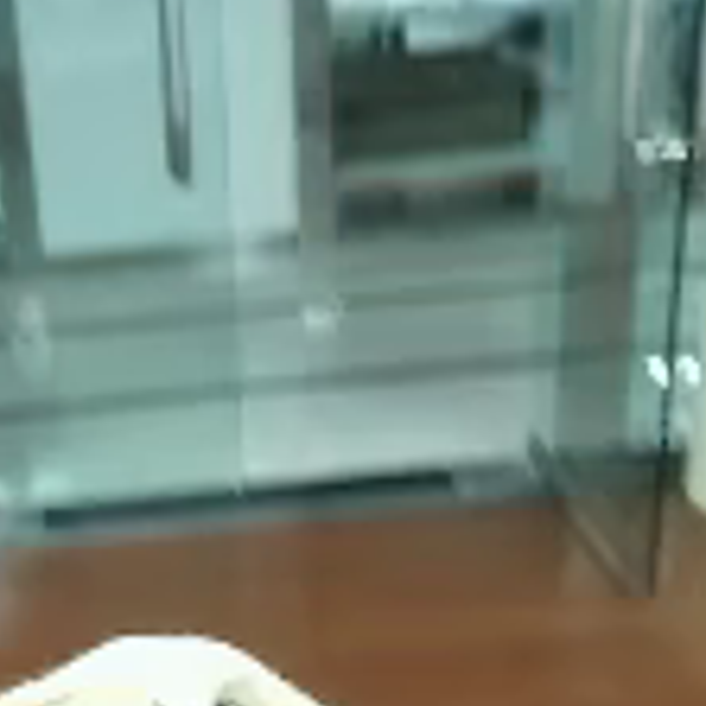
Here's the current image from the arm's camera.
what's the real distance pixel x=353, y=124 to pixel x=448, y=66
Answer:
0.1 meters
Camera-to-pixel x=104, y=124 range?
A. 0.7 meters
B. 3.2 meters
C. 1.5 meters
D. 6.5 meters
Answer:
C. 1.5 meters
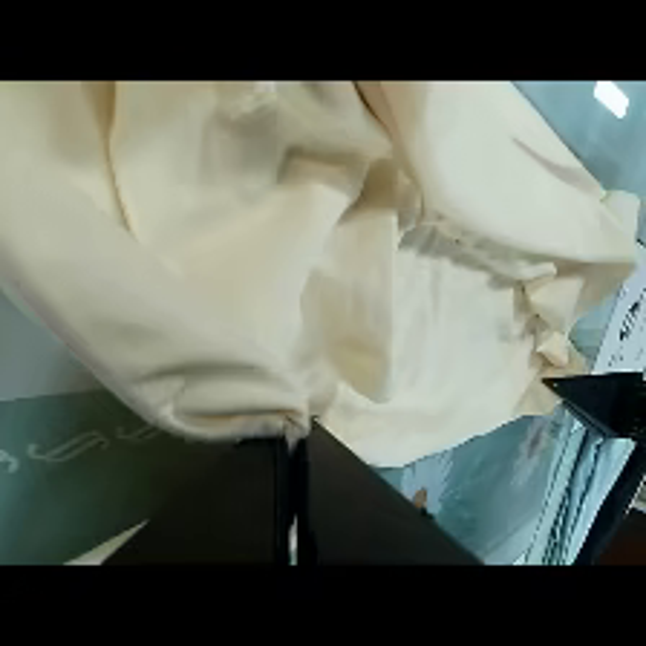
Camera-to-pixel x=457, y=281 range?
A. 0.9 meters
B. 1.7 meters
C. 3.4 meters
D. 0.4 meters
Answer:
D. 0.4 meters
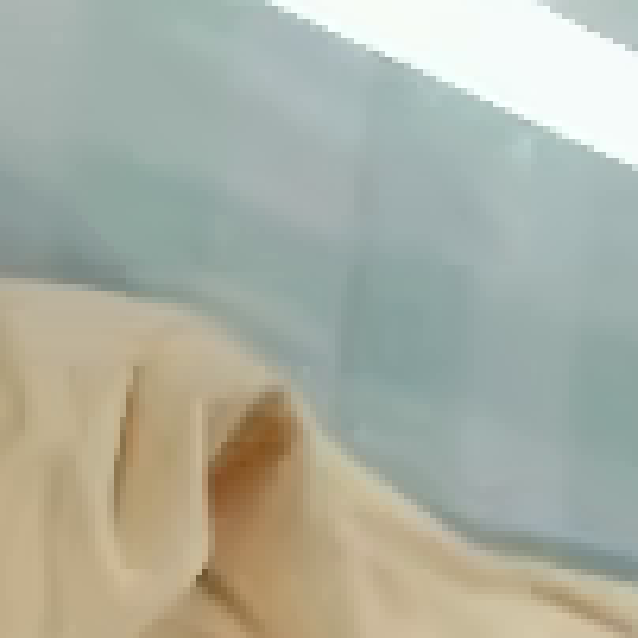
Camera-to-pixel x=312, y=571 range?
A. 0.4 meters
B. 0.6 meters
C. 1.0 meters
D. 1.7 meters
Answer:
A. 0.4 meters
